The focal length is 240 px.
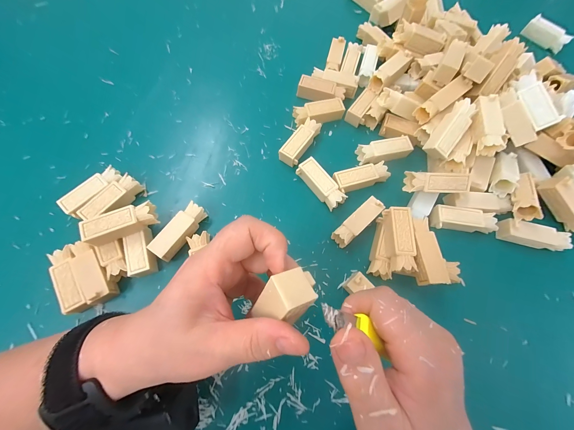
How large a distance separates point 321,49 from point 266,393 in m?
0.438

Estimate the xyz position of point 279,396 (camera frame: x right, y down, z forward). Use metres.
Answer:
(-0.006, 0.161, 0.213)

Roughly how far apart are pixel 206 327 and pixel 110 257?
0.529 feet

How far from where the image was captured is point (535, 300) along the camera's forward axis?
0.814 ft

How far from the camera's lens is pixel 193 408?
177mm

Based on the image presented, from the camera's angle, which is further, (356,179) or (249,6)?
(249,6)

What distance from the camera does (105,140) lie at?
0.945ft

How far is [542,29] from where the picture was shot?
14.09 inches

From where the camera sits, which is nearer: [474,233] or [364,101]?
[474,233]

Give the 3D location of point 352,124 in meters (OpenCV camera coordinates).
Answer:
(0.084, -0.116, 0.309)

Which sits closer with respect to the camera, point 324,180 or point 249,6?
point 324,180

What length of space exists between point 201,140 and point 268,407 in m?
0.287

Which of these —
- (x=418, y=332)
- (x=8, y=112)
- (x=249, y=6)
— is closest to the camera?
(x=418, y=332)

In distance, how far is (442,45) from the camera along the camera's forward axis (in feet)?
0.990

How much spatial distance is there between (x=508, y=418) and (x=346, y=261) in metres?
0.190

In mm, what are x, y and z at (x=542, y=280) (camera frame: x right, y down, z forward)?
(272, 70, 257)

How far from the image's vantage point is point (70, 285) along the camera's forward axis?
218 mm

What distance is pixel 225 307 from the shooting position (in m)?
0.136

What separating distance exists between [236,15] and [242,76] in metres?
0.124

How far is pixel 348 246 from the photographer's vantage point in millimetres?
262

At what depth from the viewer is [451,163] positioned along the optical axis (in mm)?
272

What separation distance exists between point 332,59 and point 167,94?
0.736 feet

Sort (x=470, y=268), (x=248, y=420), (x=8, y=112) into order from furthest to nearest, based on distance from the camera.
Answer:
(x=8, y=112) > (x=470, y=268) > (x=248, y=420)
